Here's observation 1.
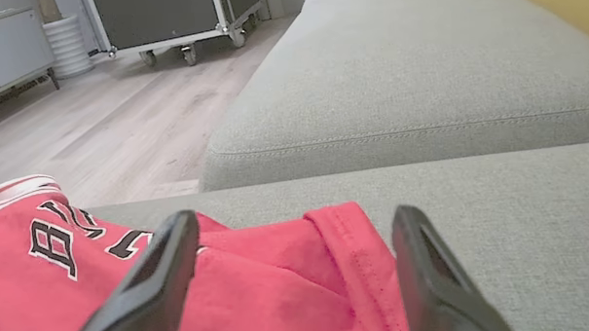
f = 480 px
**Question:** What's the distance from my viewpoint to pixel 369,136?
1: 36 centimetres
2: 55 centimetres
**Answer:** 2

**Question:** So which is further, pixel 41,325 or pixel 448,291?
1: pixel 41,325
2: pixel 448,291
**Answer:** 1

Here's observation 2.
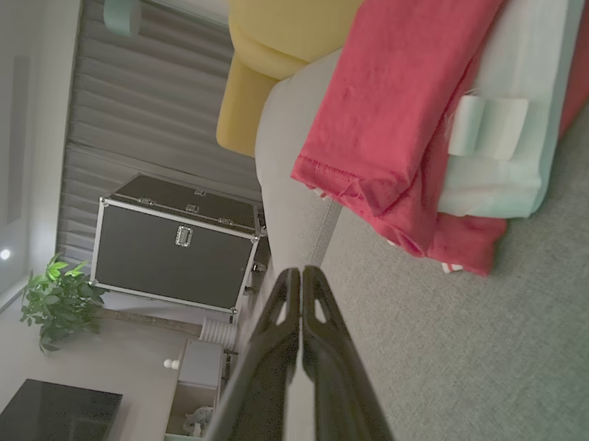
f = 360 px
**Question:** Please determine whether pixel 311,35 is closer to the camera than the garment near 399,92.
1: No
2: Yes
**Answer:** 1

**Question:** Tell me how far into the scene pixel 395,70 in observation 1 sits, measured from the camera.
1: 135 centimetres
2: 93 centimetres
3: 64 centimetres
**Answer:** 3

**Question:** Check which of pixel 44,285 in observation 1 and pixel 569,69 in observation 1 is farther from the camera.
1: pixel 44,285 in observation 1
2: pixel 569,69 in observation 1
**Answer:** 2

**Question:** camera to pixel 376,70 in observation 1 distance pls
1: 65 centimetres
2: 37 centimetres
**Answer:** 1

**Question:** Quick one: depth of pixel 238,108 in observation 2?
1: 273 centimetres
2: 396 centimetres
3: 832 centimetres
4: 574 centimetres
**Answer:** 1

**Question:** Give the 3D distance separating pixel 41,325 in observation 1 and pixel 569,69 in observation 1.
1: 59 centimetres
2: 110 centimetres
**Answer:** 1

